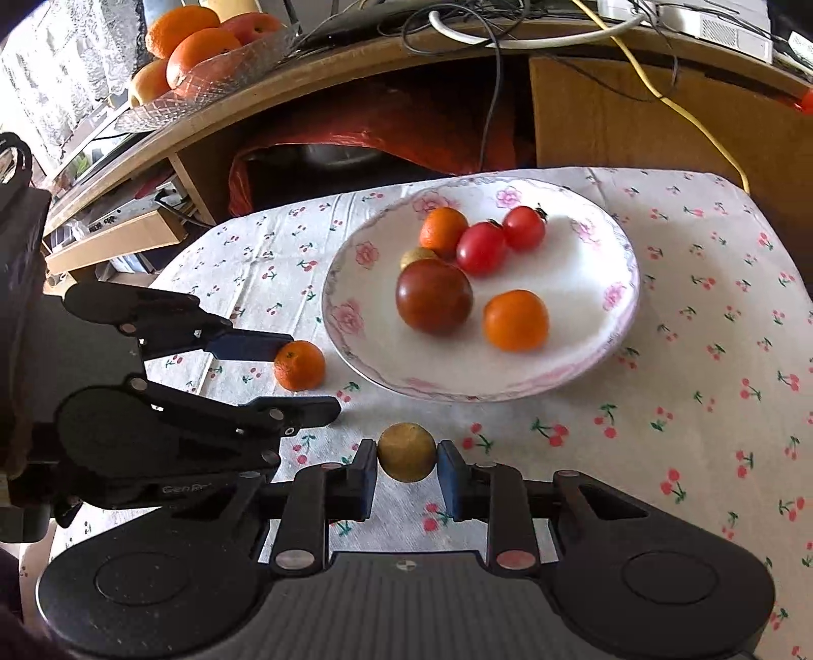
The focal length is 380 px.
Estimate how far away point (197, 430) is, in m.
0.123
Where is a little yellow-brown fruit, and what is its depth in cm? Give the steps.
Location: (406, 453)
Endpoints: (405, 422), (408, 483)
Size in pixels = sqrt((408 - 405)**2 + (483 - 422)**2) = 61 px
Real size ~ 2.4 cm
Distance from the camera = focal length * real size / size in pixels = 380 * 2.4 / 61 = 15.0 cm
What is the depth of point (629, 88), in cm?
20.3
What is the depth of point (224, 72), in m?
0.249
